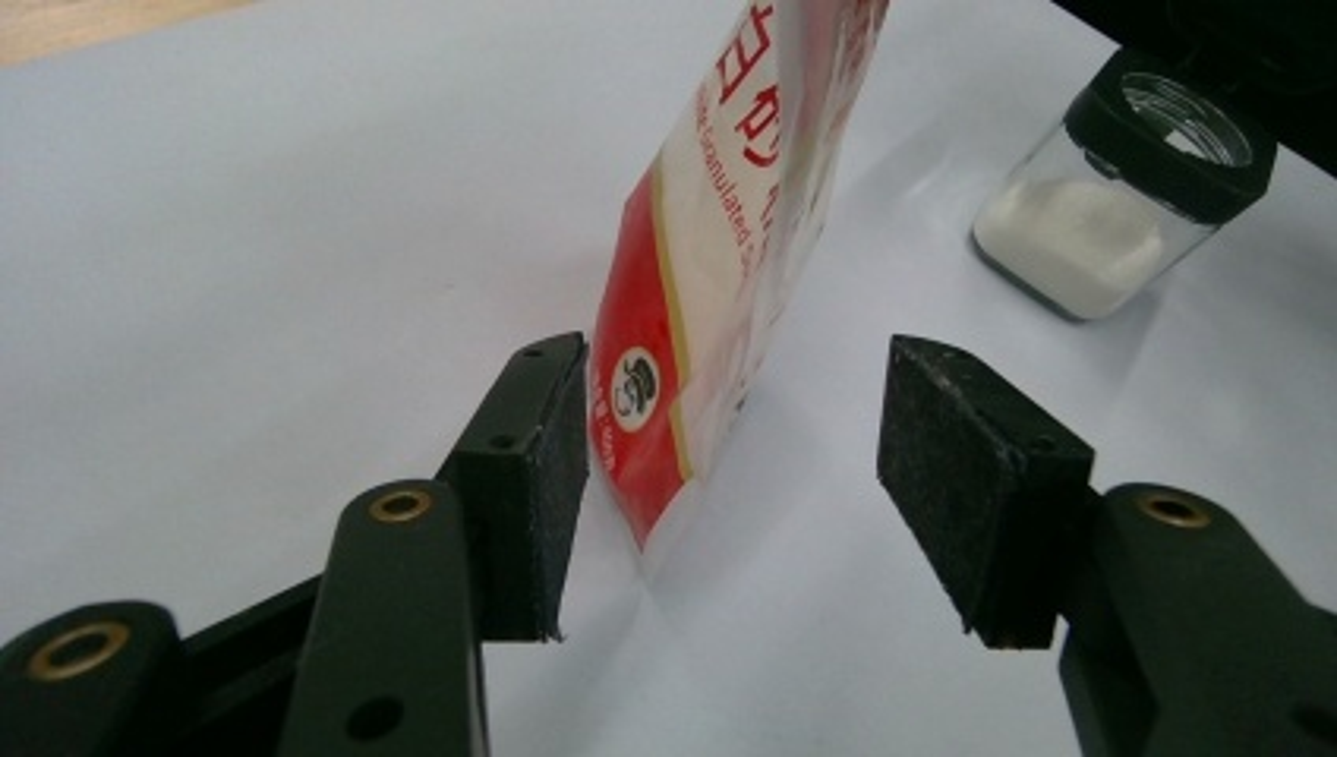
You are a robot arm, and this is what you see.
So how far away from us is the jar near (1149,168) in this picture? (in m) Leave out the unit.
0.249

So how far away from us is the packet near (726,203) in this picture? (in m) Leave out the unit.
0.120

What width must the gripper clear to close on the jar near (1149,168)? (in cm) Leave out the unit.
7.0

